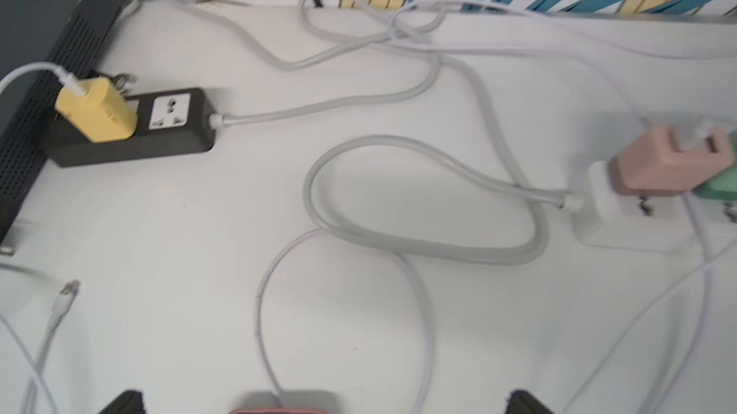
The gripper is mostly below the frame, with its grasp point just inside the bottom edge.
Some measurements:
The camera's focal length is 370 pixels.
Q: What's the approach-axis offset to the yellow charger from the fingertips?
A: About 0.230 m
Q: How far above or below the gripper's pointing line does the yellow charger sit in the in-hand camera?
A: Up 0.014 m
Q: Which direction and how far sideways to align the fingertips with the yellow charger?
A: Left 0.181 m
